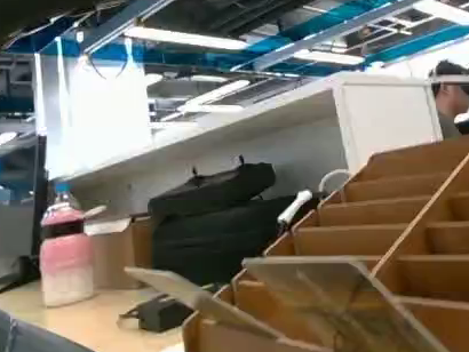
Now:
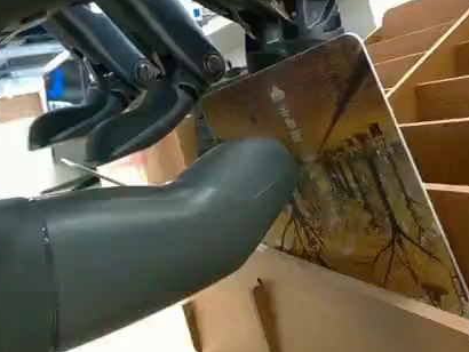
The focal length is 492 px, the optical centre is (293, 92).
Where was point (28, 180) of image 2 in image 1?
out of view
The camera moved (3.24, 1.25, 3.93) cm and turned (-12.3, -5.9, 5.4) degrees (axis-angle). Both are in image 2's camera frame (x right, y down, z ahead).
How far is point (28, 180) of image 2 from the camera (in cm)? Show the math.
Same point in image 1: out of view, so can't triangulate
Estimated depth ≈ 146.3 cm
